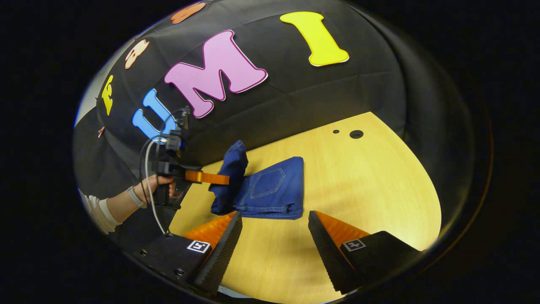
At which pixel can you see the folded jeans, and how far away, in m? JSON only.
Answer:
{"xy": [274, 190], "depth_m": 0.379}

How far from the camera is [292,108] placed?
0.517 meters

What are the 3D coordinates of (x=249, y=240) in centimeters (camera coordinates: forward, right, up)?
(31.5, -6.3, -28.0)

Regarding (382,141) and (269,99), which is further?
(269,99)

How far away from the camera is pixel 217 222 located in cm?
11.6

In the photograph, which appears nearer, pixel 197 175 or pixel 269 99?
pixel 197 175

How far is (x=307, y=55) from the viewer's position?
0.332 m

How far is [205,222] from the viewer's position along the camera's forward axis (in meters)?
0.465

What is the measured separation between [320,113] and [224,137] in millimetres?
471

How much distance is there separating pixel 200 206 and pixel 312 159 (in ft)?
1.958

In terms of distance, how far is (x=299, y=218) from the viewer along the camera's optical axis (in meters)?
0.305

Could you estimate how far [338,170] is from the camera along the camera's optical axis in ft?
1.161

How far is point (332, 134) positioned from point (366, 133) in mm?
142

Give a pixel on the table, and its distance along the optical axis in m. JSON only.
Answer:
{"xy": [371, 181], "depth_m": 0.264}

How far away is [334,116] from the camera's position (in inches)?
20.64

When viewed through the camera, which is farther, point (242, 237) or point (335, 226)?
point (242, 237)

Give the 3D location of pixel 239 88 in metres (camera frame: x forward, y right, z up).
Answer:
(0.447, -0.120, 0.292)

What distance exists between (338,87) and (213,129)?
602 millimetres

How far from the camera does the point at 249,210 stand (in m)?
0.398

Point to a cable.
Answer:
(152, 202)

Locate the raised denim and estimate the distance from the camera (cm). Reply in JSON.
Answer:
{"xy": [232, 169], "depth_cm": 44.8}
